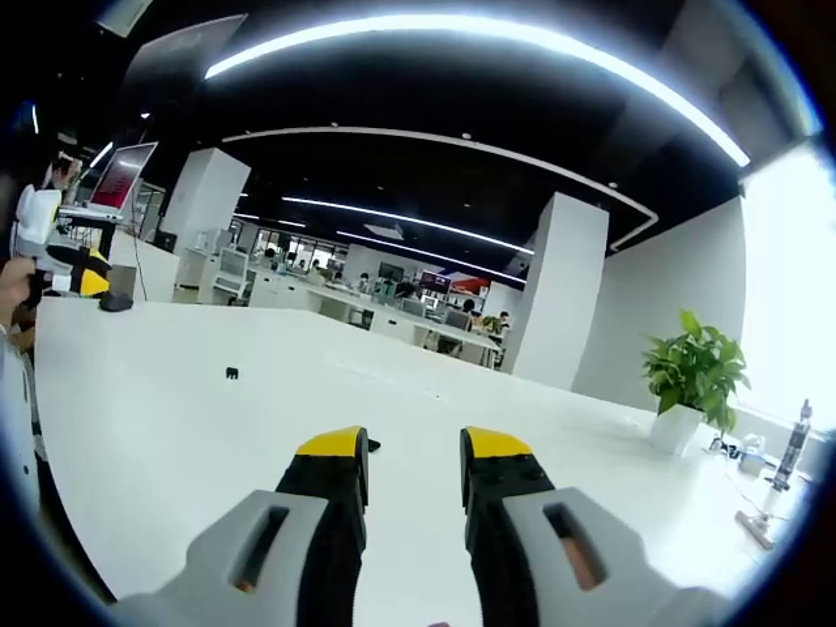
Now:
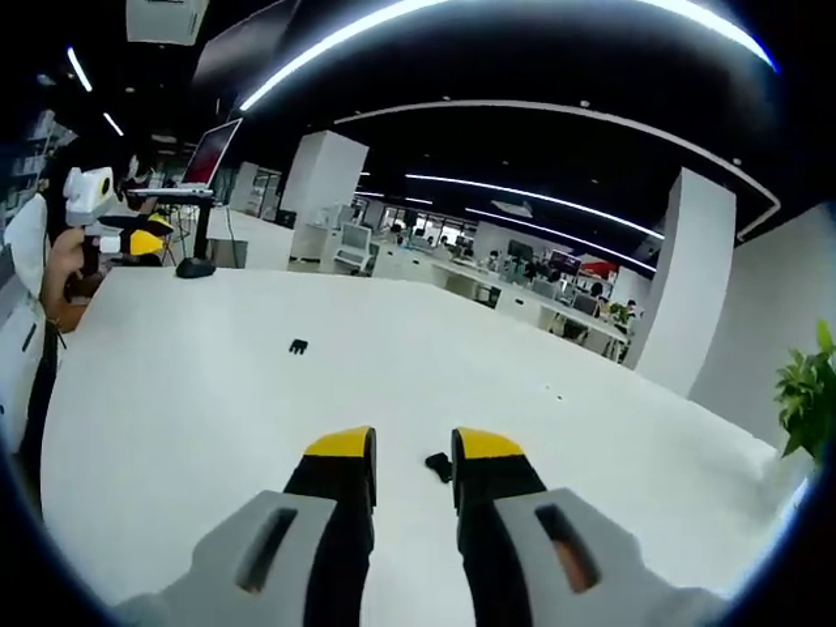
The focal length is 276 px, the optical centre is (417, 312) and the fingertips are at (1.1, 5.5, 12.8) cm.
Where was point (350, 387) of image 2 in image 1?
[284, 404]
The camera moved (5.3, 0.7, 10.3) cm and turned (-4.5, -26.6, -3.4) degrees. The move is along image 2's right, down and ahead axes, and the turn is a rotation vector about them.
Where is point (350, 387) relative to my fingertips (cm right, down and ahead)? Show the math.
Same point in image 1: (284, 404)
Lens distortion: too large to triangulate
Estimated depth ≈ 28.1 cm
Right of the camera ≈ -7.1 cm
Down from the camera ≈ 8.0 cm
Offset = (right, down, depth) − fingertips = (-7.1, 8.0, 28.1) − (1.1, 5.5, 12.8) = (-8.2, 2.5, 15.3) cm
Between the fingers? no
